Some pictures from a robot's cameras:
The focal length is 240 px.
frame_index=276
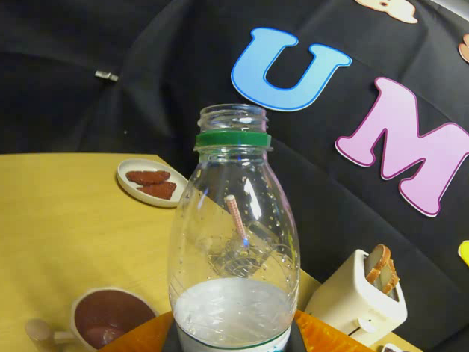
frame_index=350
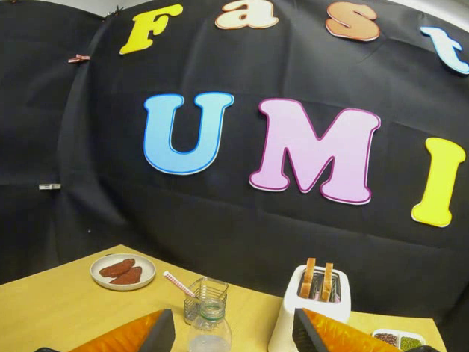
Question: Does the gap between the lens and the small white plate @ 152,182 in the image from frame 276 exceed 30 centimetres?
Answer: yes

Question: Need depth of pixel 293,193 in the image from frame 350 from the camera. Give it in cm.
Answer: That's 65.0 centimetres.

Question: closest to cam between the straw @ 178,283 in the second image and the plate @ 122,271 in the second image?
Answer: The straw is closer.

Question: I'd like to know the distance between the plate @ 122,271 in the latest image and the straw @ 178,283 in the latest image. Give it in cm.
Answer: Approximately 30.7 centimetres.

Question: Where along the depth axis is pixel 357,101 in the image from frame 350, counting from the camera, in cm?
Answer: That's 59.1 centimetres.

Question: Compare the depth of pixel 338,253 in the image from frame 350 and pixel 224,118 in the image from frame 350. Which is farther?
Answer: That's pixel 224,118 in the image from frame 350.

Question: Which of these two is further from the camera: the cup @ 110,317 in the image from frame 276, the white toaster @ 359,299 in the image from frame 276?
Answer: Looks like the white toaster.

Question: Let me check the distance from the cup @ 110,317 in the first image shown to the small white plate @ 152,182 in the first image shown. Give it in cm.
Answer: It comes to 48.3 centimetres.

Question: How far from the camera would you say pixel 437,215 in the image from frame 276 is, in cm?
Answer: About 45.5 centimetres.

